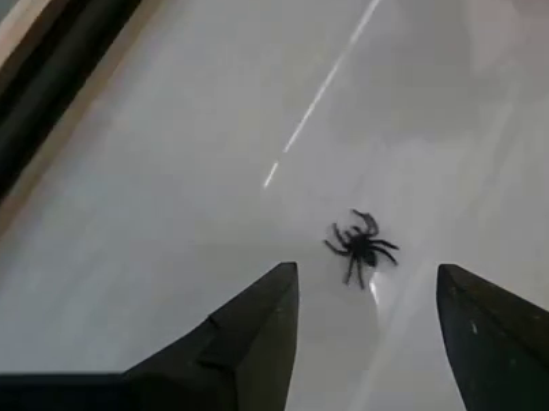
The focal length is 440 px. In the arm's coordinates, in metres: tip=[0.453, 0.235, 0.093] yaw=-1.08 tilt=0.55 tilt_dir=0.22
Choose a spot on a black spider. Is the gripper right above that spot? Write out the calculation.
Black spider: at (360, 244)
Where the gripper would land: (319, 285)
Error right in the picture ≈ 0.019 m
Error up in the picture ≈ 0.018 m
Picture right, in the arm's axes = (cos(yaw), sin(yaw)) = (cos(-1.08), sin(-1.08)) = (0.471, -0.882)
Picture up, in the arm's axes = (-sin(yaw), cos(yaw)) = (0.882, 0.471)
Move = error right · picture right + error up · picture up = 0.019 · (0.471, -0.882) + 0.018 · (0.882, 0.471) = (0.025, -0.008) m
New position = tip + move = (0.453, 0.235) + (0.025, -0.008) = (0.478, 0.227) m
Length of the move = √(0.025² + (-0.008)²) = 0.026 m
Lined up (within 0.02 m)? 0.026 ≥ 0.02, so no
